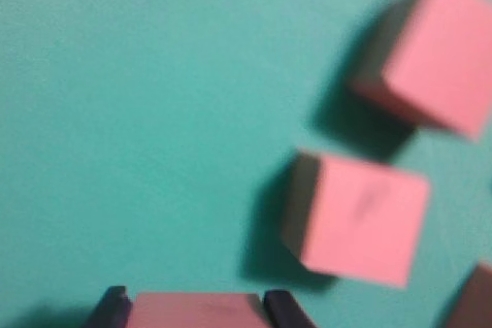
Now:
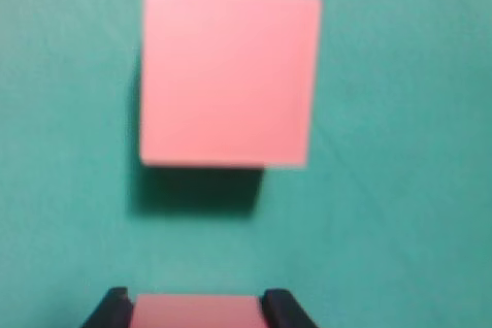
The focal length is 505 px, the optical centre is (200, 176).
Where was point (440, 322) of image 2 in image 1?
out of view
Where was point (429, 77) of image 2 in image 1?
out of view
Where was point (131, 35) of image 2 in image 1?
[457, 252]
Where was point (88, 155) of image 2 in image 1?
[394, 316]
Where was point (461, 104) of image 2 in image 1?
out of view
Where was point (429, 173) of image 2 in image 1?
out of view
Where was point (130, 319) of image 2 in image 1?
on the gripper
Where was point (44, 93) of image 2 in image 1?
hidden
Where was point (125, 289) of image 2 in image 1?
on the gripper
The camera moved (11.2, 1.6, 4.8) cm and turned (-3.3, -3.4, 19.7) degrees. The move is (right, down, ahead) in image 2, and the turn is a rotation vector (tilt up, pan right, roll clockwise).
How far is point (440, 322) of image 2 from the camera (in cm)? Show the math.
In image 1: out of view, so can't triangulate
Estimated depth ≈ 13.7 cm
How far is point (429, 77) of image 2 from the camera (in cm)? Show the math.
In image 1: out of view, so can't triangulate
Estimated depth ≈ 12.2 cm
